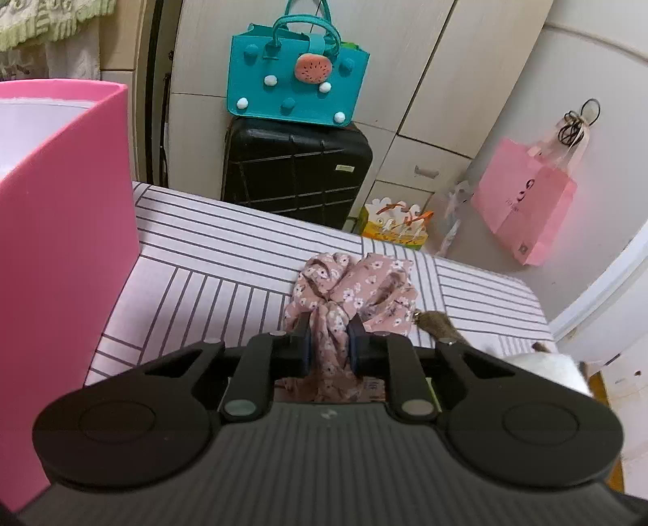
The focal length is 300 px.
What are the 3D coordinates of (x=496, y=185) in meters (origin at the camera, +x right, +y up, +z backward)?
(0.503, 0.192, -0.784)

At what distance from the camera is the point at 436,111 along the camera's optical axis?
0.845 meters

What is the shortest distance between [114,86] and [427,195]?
112.4 cm

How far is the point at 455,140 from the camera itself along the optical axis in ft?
3.054

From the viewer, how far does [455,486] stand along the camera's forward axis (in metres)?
0.034

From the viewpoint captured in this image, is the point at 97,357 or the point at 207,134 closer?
the point at 97,357

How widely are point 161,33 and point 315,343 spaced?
1069 millimetres

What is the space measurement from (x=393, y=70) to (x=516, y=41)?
460mm

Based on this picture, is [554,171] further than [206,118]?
No

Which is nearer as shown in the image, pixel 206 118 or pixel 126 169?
pixel 126 169

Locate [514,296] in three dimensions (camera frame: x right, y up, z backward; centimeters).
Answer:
(19.4, -4.8, -26.6)

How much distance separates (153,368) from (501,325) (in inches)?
10.22

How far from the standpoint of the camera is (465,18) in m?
0.608

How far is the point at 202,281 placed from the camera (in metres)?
0.173

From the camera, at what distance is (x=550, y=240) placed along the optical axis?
62.3cm

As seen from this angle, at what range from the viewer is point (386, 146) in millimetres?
927

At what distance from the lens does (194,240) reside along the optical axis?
0.192 meters

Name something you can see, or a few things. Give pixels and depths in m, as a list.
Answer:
- striped table (210, 259): 0.186 m
